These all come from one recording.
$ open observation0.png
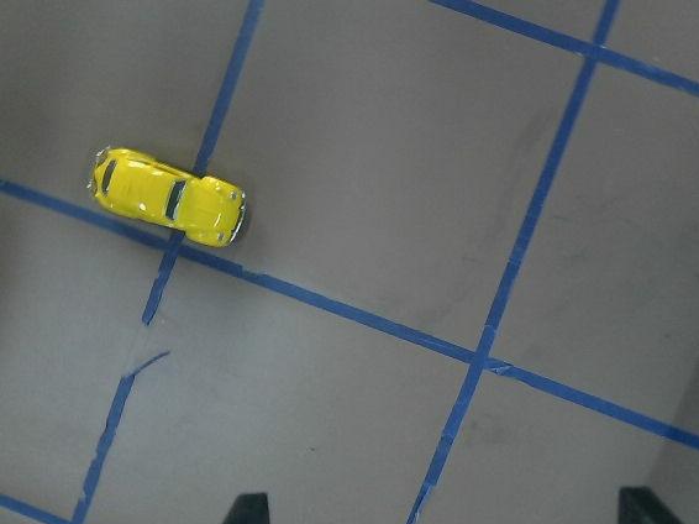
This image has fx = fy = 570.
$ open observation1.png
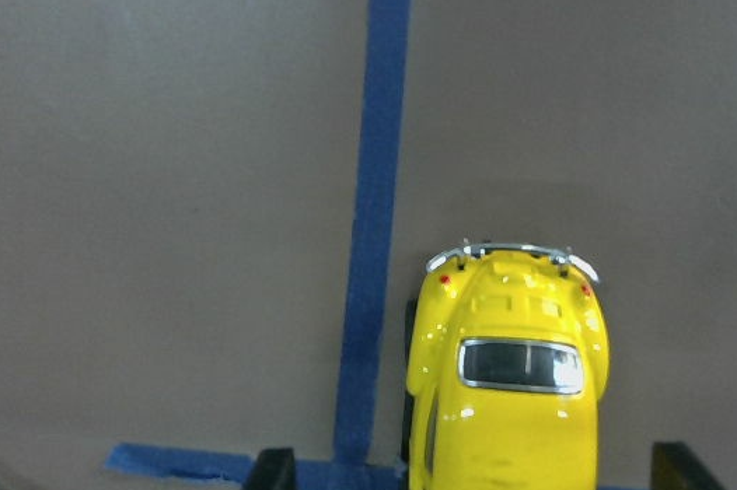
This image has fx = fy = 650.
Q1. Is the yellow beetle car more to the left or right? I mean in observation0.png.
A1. Left.

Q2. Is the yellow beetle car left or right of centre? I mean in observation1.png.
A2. Right.

